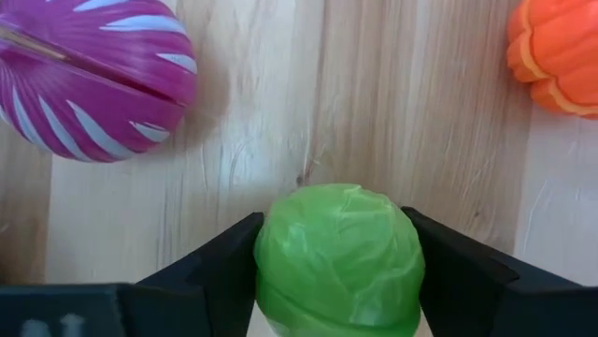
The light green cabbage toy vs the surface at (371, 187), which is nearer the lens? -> the light green cabbage toy
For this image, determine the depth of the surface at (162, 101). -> 8.4 centimeters
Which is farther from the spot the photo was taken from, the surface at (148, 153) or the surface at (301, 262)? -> the surface at (148, 153)
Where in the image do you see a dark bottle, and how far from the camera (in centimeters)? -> I can't find the dark bottle in this picture.
